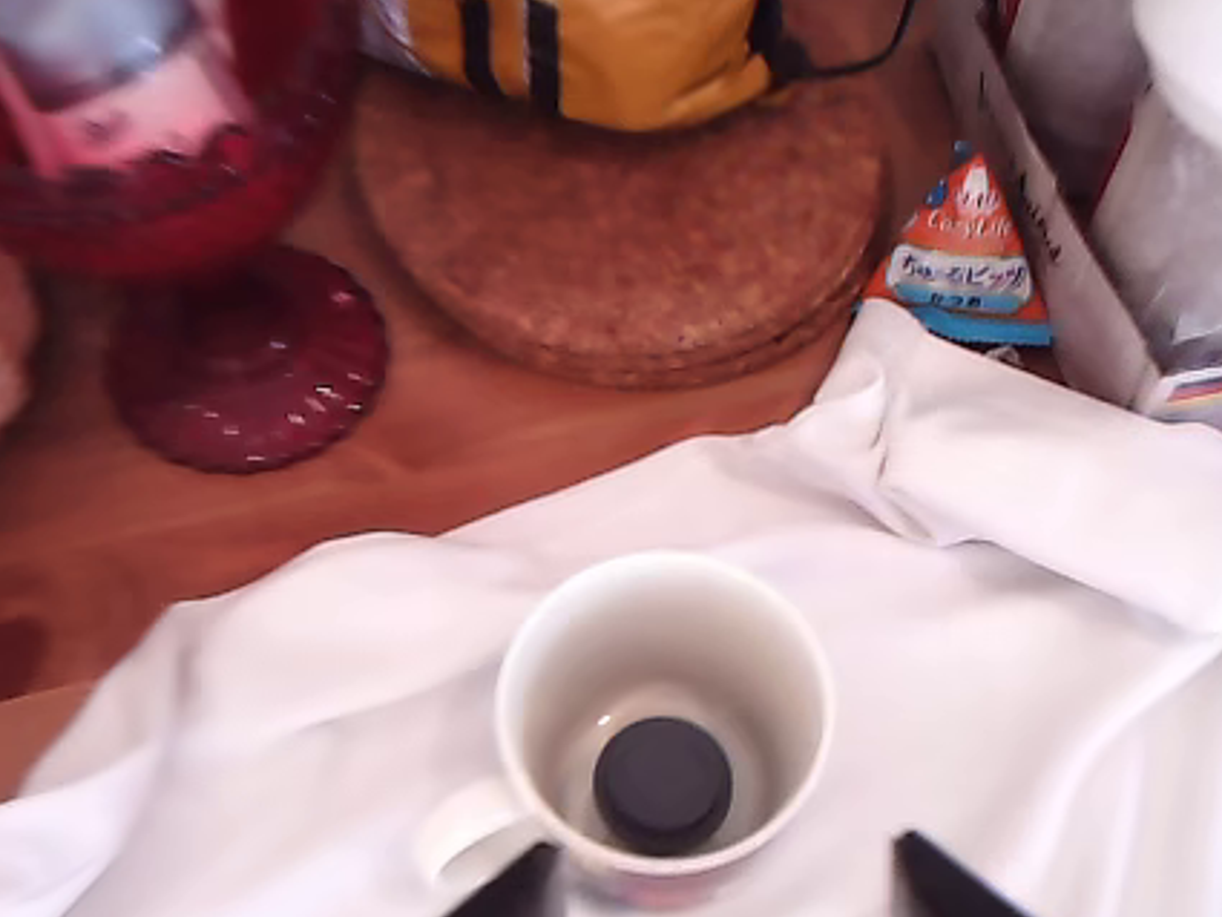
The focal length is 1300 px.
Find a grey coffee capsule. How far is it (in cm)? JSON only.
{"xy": [662, 780], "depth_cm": 35.2}
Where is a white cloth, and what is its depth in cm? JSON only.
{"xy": [1122, 754], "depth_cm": 39.2}
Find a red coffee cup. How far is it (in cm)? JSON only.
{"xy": [662, 720], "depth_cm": 36.6}
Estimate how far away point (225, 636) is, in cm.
39.0
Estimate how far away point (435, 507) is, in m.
0.429
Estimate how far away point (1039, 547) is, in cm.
39.6
